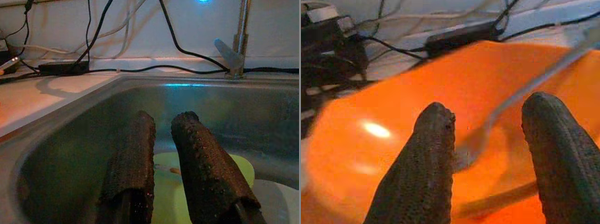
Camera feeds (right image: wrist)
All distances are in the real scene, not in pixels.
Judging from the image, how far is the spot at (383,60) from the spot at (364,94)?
334 mm.
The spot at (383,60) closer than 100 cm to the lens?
Yes.
